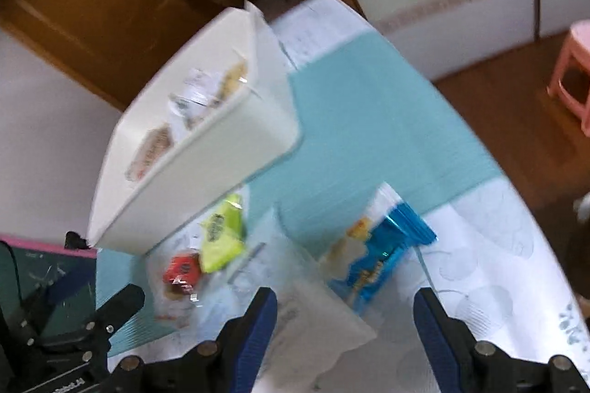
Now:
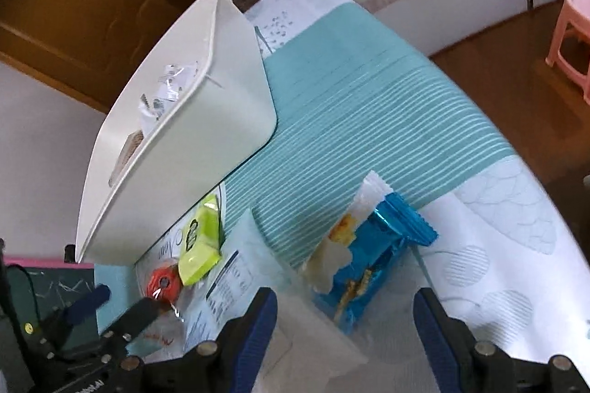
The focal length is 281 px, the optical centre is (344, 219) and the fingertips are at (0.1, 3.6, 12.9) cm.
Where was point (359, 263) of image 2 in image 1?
[372, 256]
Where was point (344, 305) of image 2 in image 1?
[357, 289]
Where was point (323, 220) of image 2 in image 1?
[342, 219]
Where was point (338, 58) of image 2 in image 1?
[358, 81]
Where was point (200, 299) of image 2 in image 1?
[220, 285]
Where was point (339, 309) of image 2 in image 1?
[352, 292]
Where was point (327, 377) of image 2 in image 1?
[337, 353]
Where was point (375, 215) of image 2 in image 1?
[387, 219]
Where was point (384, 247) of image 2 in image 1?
[393, 245]
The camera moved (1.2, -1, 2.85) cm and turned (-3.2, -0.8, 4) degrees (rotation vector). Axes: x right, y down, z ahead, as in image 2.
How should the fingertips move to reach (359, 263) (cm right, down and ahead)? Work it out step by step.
Same point in image 1: (372, 256)
Lens distortion: small
With the camera's turn undone = (372, 256) rotated by (3.2, 0.8, -4) degrees = (378, 238)
Shift in y = 238 - 263 = -25 px
Pixels from centre = 238 - 219 = 19 px
Depth = (focal length * move down - pixels from centre * move ahead) / shift = (281 * (-1) - 19 * 2.85) / (-25) = (-281 - 54.15) / (-25) = -335.15 / (-25) = 13.4 cm
Right of the camera = (x - centre x) * depth / focal length = (359 - 344) * 13.4 / 281 = 0.7 cm
Down from the camera = (y - centre y) * depth / focal length = (263 - 219) * 13.4 / 281 = 2.1 cm
From the fingertips = (right, down, depth) - fingertips = (0.7, 2.1, 13.4) - (0.1, 3.6, 12.9) = (0.6, -1.5, 0.5) cm
Between the fingers? maybe
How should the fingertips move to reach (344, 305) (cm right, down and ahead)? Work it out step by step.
Same point in image 1: (357, 289)
Lens distortion: small
With the camera's turn undone = (357, 289) rotated by (3.2, 0.8, -4) degrees = (365, 271)
Shift in y = 271 - 305 = -34 px
Pixels from centre = 271 - 219 = 52 px
Depth = (focal length * move down - pixels from centre * move ahead) / shift = (281 * (-1) - 52 * 2.85) / (-34) = (-281 - 148.2) / (-34) = -429.2 / (-34) = 12.6 cm
Right of the camera = (x - centre x) * depth / focal length = (344 - 344) * 12.6 / 281 = 0.0 cm
Down from the camera = (y - centre y) * depth / focal length = (305 - 219) * 12.6 / 281 = 3.9 cm
From the fingertips = (right, down, depth) - fingertips = (0.0, 3.9, 12.6) - (0.1, 3.6, 12.9) = (-0.1, 0.3, -0.3) cm
Between the fingers? yes
